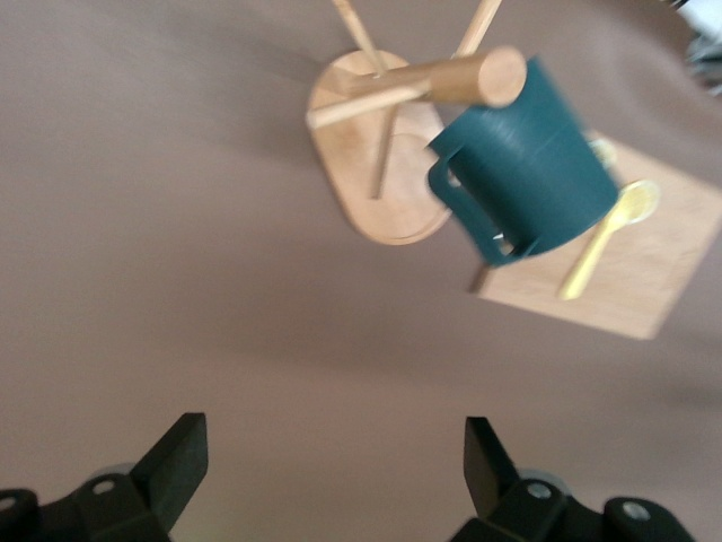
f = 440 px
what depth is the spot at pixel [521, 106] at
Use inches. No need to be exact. Approximately 9 inches
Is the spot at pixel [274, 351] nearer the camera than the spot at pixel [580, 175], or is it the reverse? The spot at pixel [580, 175]
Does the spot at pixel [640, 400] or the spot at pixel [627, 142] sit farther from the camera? The spot at pixel [640, 400]
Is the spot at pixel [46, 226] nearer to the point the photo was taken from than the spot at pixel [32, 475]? Yes
